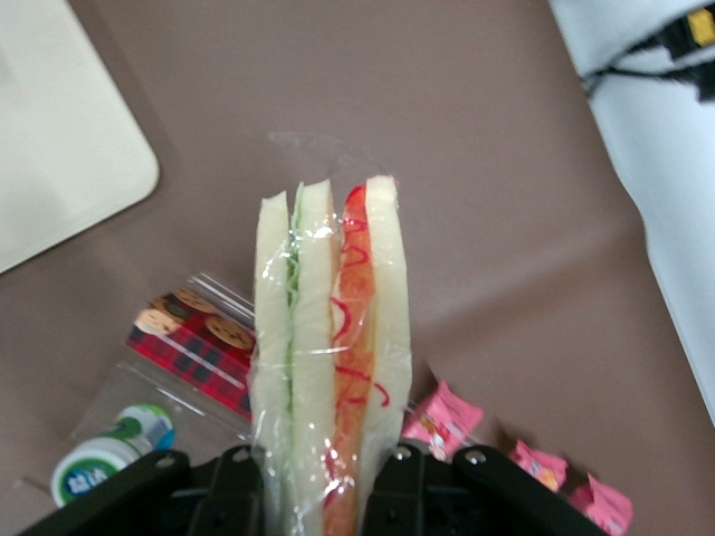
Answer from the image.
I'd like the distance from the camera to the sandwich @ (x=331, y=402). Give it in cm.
11.7 cm.

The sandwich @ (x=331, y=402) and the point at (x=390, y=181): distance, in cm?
7.4 cm.

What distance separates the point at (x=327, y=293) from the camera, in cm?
12.9 cm.

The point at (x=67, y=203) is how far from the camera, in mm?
435 mm.

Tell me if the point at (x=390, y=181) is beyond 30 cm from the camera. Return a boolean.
False

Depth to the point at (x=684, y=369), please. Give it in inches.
19.9 in.

